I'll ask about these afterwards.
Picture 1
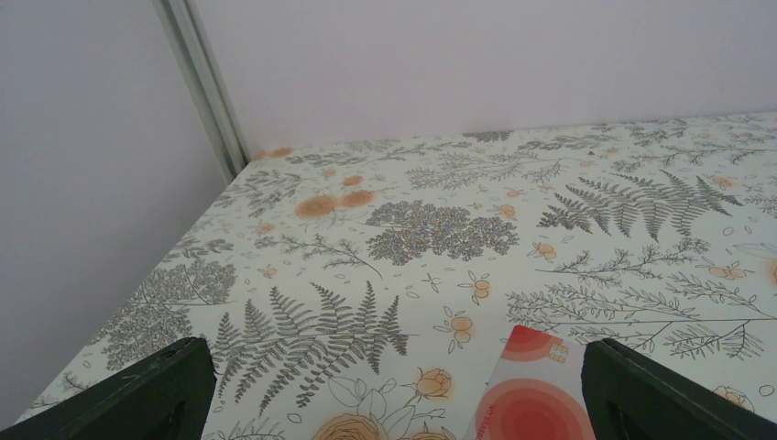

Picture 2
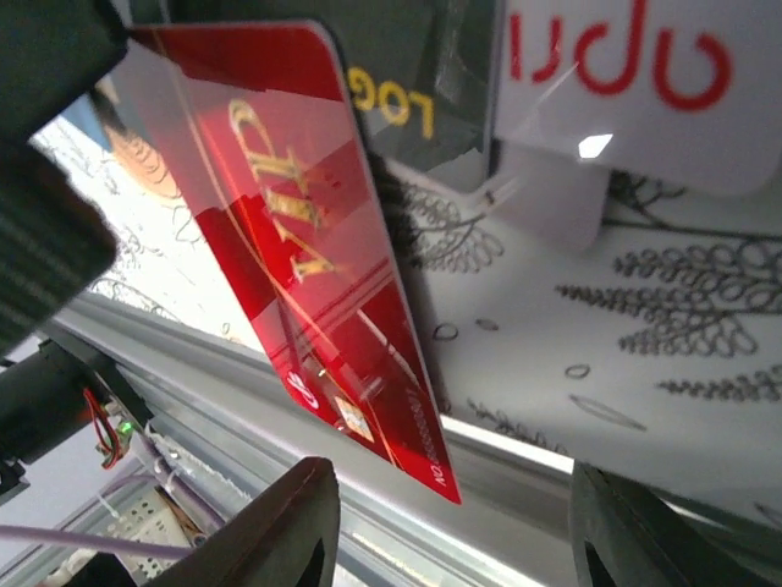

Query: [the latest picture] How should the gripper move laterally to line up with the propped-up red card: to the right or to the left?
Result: left
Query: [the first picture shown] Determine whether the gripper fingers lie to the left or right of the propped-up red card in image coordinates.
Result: left
